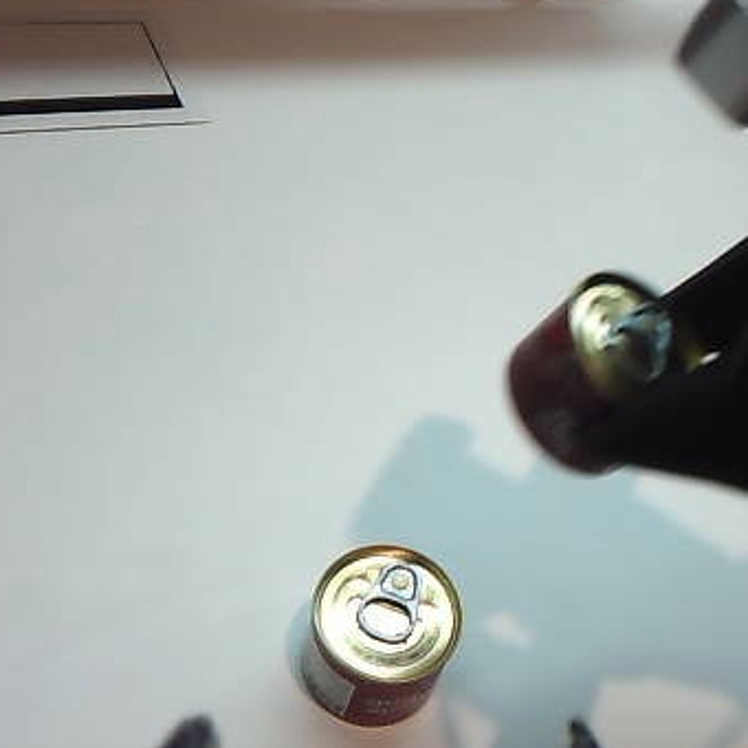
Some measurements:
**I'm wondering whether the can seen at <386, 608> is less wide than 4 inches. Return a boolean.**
True

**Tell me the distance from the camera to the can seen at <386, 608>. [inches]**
14.0 inches

